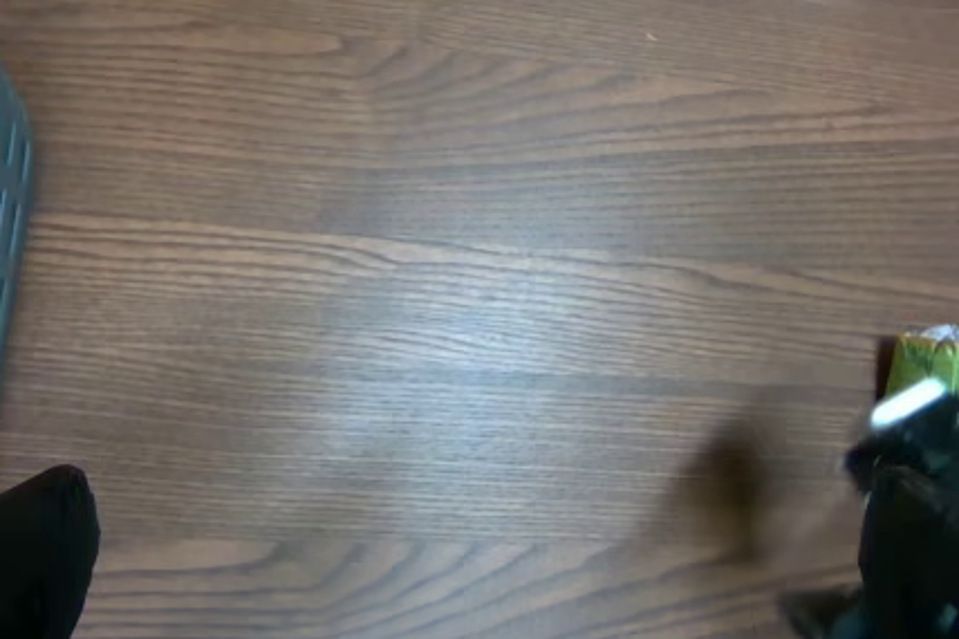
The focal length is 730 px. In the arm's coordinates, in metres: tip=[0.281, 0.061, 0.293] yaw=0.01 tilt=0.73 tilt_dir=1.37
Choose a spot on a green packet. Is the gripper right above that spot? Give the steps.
Green packet: pixel (944, 353)
Spot straight below the gripper: (357, 454)
Gap right in the image ≈ 0.340 m
Gap up in the image ≈ 0.061 m
Image right, in the arm's axes = (cos(yaw), sin(yaw)) = (cos(0.01), sin(0.01)) = (1.000, 0.010)
Image up, in the arm's axes = (-sin(yaw), cos(yaw)) = (-0.010, 1.000)
Move = gap right · image right + gap up · image up = 0.340 · (1.000, 0.010) + 0.061 · (-0.010, 1.000) = (0.339, 0.064) m
Goal = tip + move = (0.281, 0.061) + (0.339, 0.064) = (0.620, 0.125) m
Length of the move = √(0.339² + 0.064²) = 0.345 m
Lined up (within 0.02 m)? 0.345 ≥ 0.02, so no
